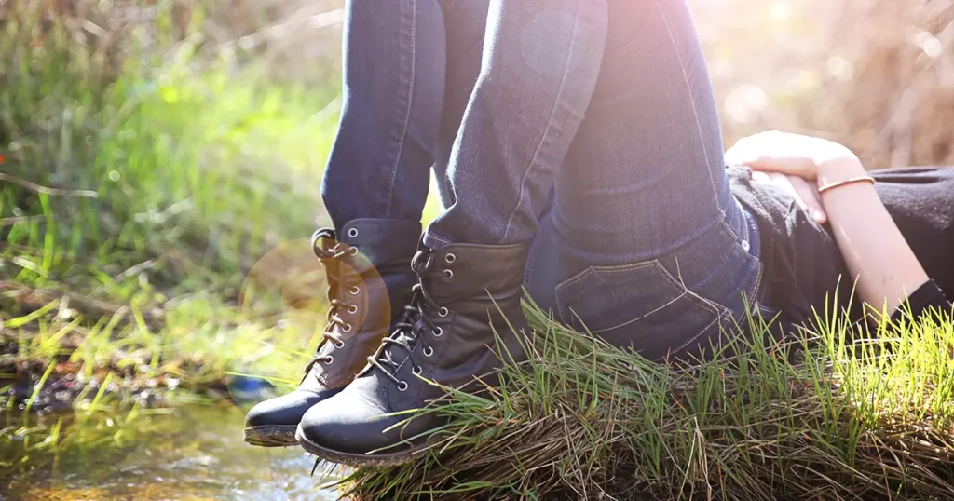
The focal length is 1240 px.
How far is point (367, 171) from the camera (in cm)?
135.6
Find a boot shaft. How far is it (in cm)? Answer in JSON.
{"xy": [361, 294], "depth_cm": 132.2}
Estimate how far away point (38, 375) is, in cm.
174.6
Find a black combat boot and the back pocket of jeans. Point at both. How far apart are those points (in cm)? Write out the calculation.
Black combat boot: pixel (429, 355), depth ~ 123.0 cm
Back pocket of jeans: pixel (640, 309), depth ~ 130.7 cm
Offset across the image ~ 22.4 cm
Depth offset = 130.7 - 123.0 = 7.7 cm
Straight-line distance = sqrt(offset across the image**2 + depth offset**2) = sqrt(22.4**2 + 7.7**2) = 23.7 cm
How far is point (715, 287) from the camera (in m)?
1.306
